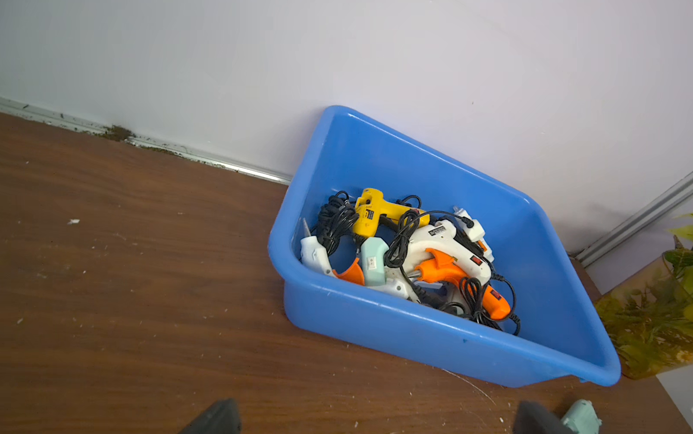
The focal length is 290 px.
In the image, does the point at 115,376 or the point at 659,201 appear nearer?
the point at 115,376

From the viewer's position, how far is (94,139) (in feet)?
1.355

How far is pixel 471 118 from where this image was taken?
1.478ft

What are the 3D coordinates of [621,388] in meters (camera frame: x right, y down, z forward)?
(0.477, 0.277, 0.442)

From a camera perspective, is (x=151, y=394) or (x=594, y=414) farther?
(x=594, y=414)

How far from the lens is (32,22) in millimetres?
373

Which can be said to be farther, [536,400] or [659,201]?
[659,201]

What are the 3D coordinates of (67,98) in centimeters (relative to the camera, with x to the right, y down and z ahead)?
(-36.4, -14.4, 42.8)

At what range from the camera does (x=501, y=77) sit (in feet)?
1.347

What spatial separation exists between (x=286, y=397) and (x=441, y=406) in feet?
0.593

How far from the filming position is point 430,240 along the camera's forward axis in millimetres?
386

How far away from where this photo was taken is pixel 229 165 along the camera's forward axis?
1.568 ft

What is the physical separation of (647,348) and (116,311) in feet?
2.509

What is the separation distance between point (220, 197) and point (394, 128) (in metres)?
0.273

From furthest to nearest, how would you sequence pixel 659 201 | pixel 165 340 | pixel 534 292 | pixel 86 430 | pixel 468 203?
pixel 659 201
pixel 468 203
pixel 534 292
pixel 165 340
pixel 86 430

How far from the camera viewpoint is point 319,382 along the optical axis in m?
0.297

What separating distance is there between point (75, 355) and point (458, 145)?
0.520 meters

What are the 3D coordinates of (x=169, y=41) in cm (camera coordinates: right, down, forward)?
(-20.9, -19.4, 38.4)

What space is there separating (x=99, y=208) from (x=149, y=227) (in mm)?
54

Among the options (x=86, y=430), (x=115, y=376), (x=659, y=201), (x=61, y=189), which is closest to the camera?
(x=86, y=430)

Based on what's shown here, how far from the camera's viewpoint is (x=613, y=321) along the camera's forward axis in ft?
1.599

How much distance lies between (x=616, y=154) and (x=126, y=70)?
2.566 ft

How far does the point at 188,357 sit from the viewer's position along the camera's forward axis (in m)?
0.276
